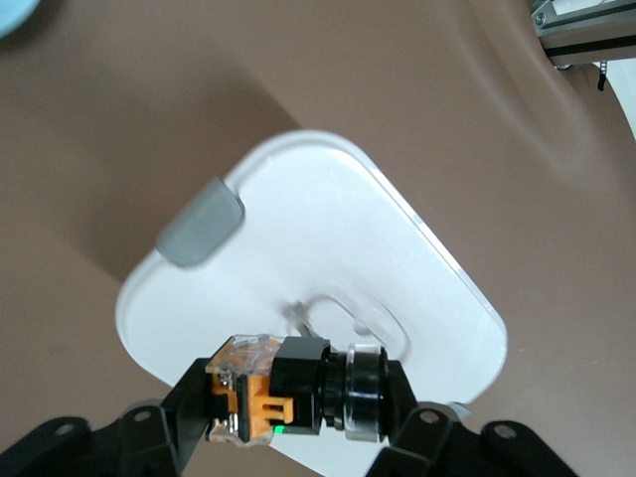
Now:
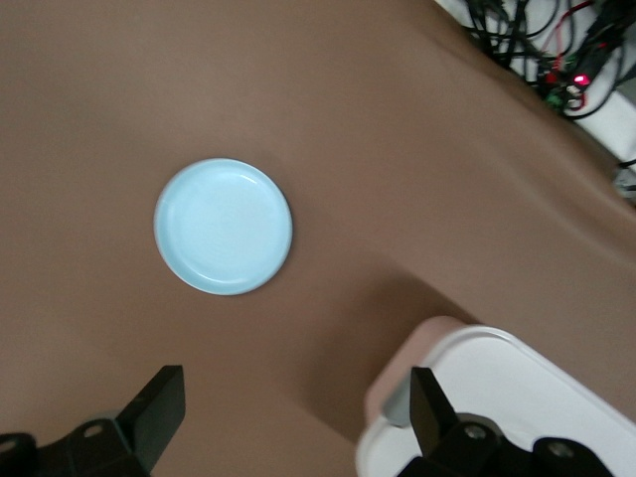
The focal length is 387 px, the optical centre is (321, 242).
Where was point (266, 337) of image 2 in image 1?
[21, 141]
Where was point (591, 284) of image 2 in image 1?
[476, 147]
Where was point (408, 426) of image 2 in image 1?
[195, 268]
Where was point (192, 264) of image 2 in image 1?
out of view
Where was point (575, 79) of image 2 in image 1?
out of view
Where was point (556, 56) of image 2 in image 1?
out of view
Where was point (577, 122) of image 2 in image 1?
out of view
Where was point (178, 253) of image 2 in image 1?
out of view
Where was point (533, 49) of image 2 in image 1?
out of view
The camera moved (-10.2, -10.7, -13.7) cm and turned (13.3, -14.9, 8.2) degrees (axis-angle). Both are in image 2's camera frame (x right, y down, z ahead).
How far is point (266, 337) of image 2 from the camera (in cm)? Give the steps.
Match in image 1: (21, 141)
Lens distortion: small
With the camera's turn undone = (21, 141) rotated by (-13.3, 14.9, -8.2) degrees = (158, 271)
Shift in x = 158 - 266 = -108 px
Pixels from centre = 158 - 321 = -163 px
Depth = (focal length * move right - pixels from centre * move ahead) / shift = (387 * (-10.2) - (-163) * (-13.7)) / (-108) = (-3947.4 - 2233.1) / (-108) = -6180.5 / (-108) = 57.2 cm
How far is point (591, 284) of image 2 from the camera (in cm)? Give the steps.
Match in image 1: (476, 147)
Lens distortion: small
With the camera's turn undone = (476, 147) rotated by (-13.3, 14.9, -8.2) degrees = (589, 201)
Shift in y = 201 - 284 = -83 px
Pixels from centre = 201 - 242 = -41 px
Depth = (focal length * move down - pixels from centre * move ahead) / shift = (387 * (-10.7) - (-41) * (-13.7)) / (-83) = (-4140.9 - 561.7) / (-83) = -4702.6 / (-83) = 56.7 cm
